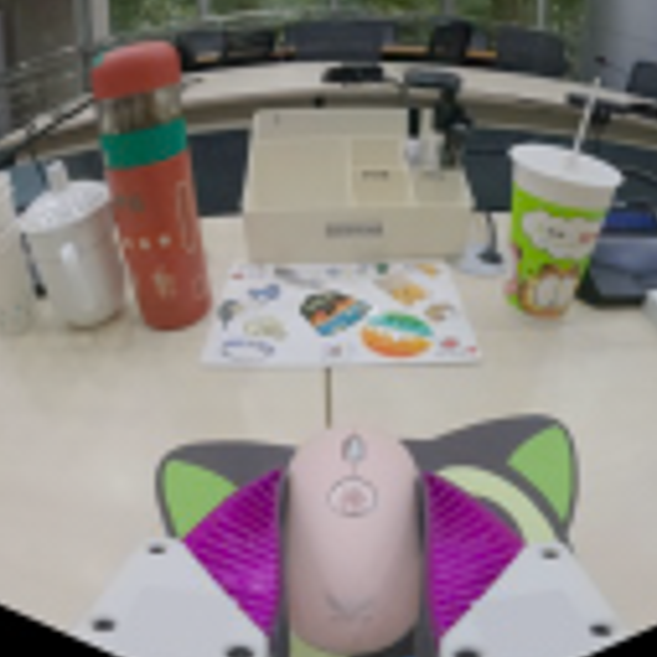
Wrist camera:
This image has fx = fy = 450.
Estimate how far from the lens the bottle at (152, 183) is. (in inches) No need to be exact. I'd estimate 11 in.
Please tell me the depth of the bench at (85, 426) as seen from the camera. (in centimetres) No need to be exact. 28 cm or so.
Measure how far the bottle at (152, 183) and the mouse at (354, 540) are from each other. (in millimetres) Around 261 mm.
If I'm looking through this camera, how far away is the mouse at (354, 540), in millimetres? Roughly 125 mm.
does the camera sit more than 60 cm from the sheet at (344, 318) No.
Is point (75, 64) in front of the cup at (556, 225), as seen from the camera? No.
